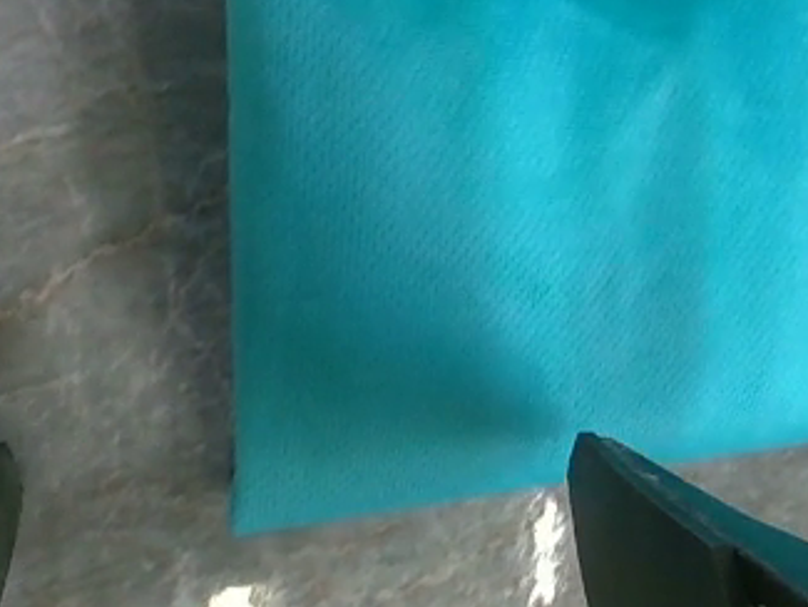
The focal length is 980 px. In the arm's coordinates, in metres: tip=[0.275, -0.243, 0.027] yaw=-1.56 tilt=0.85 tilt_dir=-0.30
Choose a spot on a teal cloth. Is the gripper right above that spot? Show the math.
Teal cloth: pixel (660, 68)
Where the gripper would land: (286, 467)
Error right in the picture ≈ 0.058 m
Error up in the picture ≈ 0.061 m
Picture right, in the arm's axes = (cos(yaw), sin(yaw)) = (cos(-1.56), sin(-1.56)) = (0.011, -1.000)
Picture up, in the arm's axes = (-sin(yaw), cos(yaw)) = (1.000, 0.011)
Move = error right * picture right + error up * picture up = 0.058 * (0.011, -1.000) + 0.061 * (1.000, 0.011) = (0.062, -0.057) m
Goal = tip + move = (0.275, -0.243) + (0.062, -0.057) = (0.337, -0.300) m
Length of the move = sqrt(0.062^2 + (-0.057)^2) = 0.084 m
Lined up (within 0.02 m)? 0.084 >= 0.02, so no
